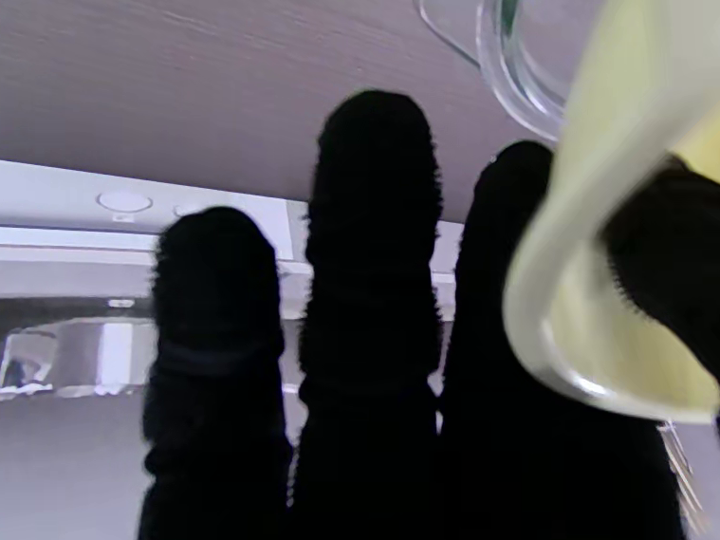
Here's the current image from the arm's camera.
[INFO] depth of the spot at pixel column 470, row 71 (cm): 28.3
[INFO] distance from camera to the spot at pixel column 69, row 512 (cm): 29.0
[INFO] range the spot at pixel column 69, row 512 to the spot at pixel column 174, row 211 (cm): 18.5
[INFO] the spot at pixel column 300, row 44 / the spot at pixel column 284, row 132 distance (cm): 7.5
[INFO] depth to the spot at pixel column 174, row 211 (cm): 37.8
